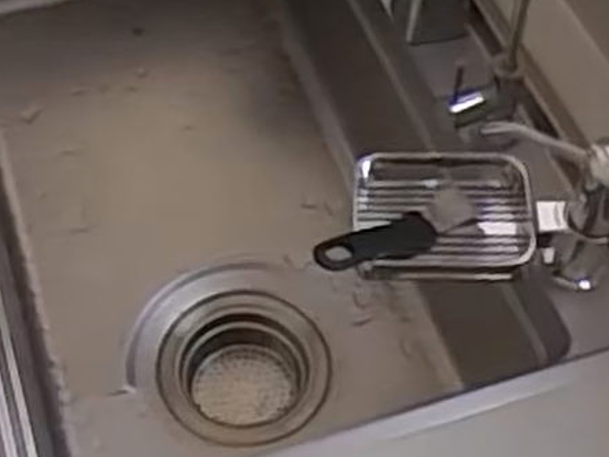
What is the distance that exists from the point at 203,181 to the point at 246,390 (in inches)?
7.75

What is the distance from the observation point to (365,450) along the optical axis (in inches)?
25.26

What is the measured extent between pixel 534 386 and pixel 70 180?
0.50 m

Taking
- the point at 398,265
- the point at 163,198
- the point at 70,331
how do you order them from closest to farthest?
1. the point at 398,265
2. the point at 70,331
3. the point at 163,198

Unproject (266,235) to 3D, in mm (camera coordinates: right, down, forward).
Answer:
(-34, 6, 988)

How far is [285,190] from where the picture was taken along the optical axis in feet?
3.34

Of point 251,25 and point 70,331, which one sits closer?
point 70,331

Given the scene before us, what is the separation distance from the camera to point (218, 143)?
1.05 m

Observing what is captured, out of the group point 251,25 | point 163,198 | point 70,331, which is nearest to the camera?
point 70,331

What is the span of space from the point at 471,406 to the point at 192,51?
55.5 centimetres

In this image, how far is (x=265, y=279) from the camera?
97.5cm

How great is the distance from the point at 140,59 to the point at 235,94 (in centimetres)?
10.2

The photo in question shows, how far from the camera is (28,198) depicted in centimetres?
98.6

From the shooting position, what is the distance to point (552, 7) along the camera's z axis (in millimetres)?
805

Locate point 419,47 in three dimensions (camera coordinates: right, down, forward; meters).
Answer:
(0.092, -0.146, 0.882)

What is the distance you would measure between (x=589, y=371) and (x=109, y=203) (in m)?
0.48

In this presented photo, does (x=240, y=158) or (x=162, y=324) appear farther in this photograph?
(x=240, y=158)

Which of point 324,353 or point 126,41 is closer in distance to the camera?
point 324,353

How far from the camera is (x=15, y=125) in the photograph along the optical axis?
1.04 m

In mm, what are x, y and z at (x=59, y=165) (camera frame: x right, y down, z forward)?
(-228, -59, 1014)

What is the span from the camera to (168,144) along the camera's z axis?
3.432 feet

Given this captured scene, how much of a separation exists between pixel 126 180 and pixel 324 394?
272 millimetres

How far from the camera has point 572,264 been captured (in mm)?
762
